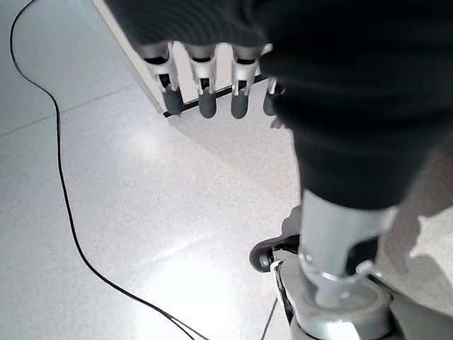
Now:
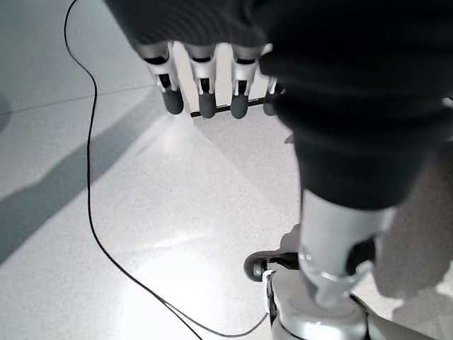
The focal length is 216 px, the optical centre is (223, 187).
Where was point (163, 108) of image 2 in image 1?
[133, 114]
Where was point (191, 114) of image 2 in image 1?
[164, 114]
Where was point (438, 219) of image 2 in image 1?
[431, 172]
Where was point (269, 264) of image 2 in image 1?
[275, 253]
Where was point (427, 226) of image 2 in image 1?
[422, 181]
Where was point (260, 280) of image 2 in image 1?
[269, 270]
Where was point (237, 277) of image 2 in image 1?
[245, 272]
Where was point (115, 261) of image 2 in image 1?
[113, 284]
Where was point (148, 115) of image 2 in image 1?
[118, 123]
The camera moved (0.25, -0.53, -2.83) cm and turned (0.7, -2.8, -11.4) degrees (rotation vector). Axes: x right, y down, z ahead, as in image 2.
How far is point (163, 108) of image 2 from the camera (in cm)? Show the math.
Same point in image 1: (133, 114)
Lens distortion: small
Without the rotation = (133, 114) rotated by (-0.7, 2.8, 11.4) degrees = (161, 103)
Shift in y = 103 - 108 = -5 px, too small to triangulate
Depth ≈ 71.0 cm
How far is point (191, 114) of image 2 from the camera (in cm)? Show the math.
Same point in image 1: (164, 114)
Lens distortion: small
Without the rotation = (164, 114) rotated by (-0.7, 2.8, 11.4) degrees = (190, 109)
Shift in y = 109 - 114 = -5 px, too small to triangulate
Depth ≈ 68.3 cm
